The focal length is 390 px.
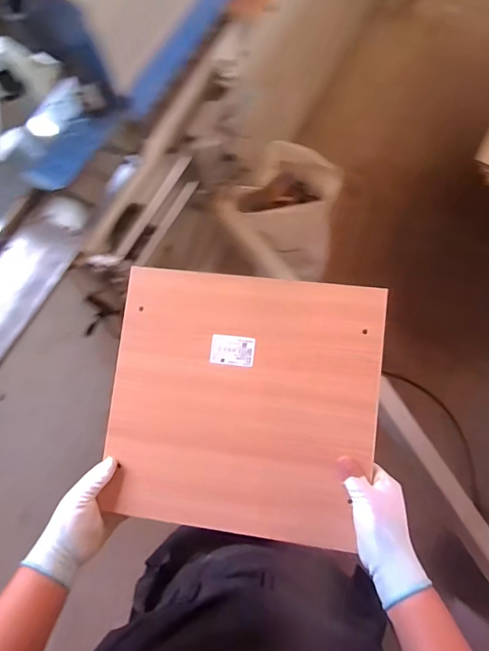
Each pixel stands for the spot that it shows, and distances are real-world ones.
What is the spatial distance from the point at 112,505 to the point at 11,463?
128.4cm

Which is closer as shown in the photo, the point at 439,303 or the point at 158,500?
the point at 158,500

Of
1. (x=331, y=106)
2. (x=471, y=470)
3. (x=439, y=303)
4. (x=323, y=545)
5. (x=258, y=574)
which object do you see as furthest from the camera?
(x=331, y=106)

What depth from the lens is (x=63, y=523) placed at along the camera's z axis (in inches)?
19.26

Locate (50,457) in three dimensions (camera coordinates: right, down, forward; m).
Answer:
(-0.786, 0.537, 1.562)

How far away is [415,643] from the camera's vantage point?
407mm

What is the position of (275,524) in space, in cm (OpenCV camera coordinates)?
(4.2, 26.6, 51.4)

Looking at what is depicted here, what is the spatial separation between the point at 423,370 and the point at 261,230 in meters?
1.017

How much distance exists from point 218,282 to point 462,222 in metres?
1.353

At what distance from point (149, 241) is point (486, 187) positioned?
1.257 meters

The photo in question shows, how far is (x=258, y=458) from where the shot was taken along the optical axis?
527 mm

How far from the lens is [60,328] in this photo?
1.501m

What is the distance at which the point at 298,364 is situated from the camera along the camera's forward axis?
0.537 meters

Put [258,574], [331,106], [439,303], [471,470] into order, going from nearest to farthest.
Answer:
[258,574], [471,470], [439,303], [331,106]

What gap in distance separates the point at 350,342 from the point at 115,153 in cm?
61.7

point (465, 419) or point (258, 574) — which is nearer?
point (258, 574)

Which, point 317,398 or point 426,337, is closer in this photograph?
point 317,398

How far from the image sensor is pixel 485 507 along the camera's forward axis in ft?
4.514

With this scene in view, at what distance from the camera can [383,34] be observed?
189.0 cm

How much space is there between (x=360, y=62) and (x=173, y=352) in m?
2.008

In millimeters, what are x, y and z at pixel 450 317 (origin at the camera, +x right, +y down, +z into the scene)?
(852, -35, 1598)

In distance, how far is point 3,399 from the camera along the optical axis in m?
1.512

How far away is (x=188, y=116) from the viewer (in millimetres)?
825
